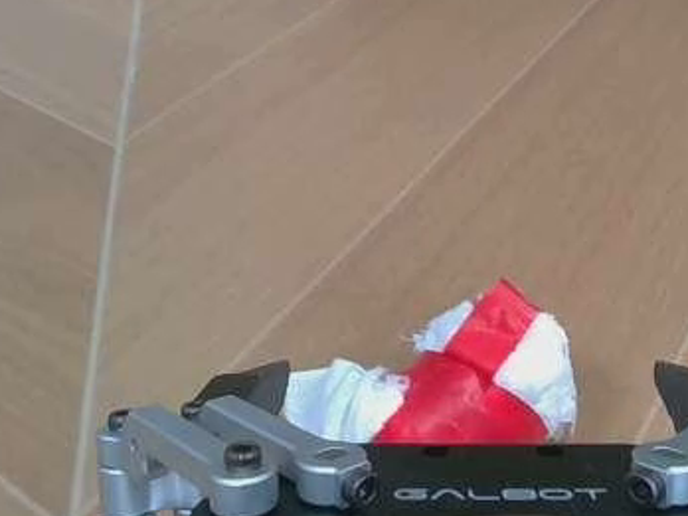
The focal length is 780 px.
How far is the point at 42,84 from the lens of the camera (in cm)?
45.5

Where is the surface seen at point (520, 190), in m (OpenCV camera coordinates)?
(0.087, -0.033, 0.372)

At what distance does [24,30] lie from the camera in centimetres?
49.8

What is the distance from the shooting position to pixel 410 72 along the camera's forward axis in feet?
1.450

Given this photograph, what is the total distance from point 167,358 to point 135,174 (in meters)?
0.118

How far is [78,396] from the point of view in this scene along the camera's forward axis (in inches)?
12.14

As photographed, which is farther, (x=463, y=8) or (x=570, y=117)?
(x=463, y=8)

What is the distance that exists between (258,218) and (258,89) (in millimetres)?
104

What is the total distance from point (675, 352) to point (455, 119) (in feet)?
0.566

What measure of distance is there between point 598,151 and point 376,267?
137 millimetres

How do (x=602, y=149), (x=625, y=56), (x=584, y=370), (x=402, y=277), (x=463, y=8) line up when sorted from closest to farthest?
1. (x=584, y=370)
2. (x=402, y=277)
3. (x=602, y=149)
4. (x=625, y=56)
5. (x=463, y=8)

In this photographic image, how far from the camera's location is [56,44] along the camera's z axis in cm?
48.5

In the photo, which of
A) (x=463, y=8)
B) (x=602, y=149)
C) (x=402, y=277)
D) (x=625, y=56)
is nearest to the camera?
(x=402, y=277)

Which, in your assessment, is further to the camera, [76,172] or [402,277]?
[76,172]

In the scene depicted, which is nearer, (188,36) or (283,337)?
(283,337)

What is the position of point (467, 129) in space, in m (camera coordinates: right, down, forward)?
(0.066, -0.069, 0.405)

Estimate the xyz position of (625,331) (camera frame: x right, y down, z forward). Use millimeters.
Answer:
(117, 30, 314)

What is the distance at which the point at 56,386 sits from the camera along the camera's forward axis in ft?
1.026

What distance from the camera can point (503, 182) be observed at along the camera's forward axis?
0.376m

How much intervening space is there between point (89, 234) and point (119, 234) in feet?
0.045

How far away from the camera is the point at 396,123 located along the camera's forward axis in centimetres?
41.2

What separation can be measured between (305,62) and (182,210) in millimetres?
133

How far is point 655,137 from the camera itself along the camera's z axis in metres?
0.392
